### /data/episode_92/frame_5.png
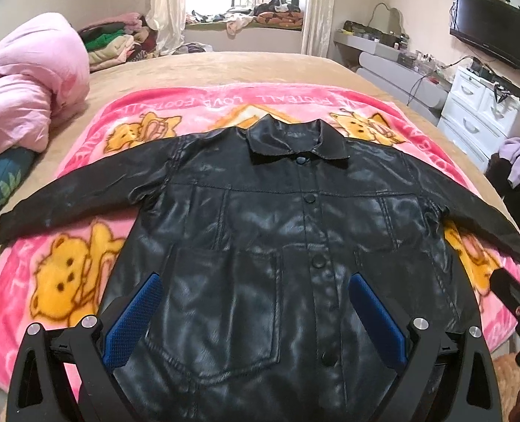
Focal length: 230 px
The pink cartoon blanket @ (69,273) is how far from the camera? 21.7 cm
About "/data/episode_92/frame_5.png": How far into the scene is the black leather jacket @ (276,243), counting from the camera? 27.4 cm
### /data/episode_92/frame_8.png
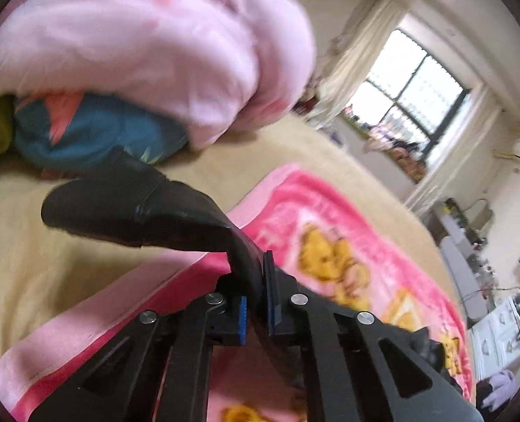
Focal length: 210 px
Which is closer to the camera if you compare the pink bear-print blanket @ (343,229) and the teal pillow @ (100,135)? the teal pillow
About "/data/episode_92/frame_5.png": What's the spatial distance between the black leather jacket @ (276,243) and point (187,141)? 24.5 cm
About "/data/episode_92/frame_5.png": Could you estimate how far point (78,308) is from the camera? 18.9 cm
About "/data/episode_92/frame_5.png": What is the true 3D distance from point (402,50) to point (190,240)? 259.6 cm
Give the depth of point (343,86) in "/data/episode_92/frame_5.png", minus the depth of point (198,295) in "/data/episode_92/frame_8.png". 62.4 cm
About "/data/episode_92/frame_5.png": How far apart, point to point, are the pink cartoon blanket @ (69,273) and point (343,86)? 109.1 cm
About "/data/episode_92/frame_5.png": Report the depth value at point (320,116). 55.6 cm
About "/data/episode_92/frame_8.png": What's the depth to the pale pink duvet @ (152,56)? 17.6 cm
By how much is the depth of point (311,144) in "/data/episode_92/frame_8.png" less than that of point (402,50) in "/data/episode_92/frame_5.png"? 46.3 cm
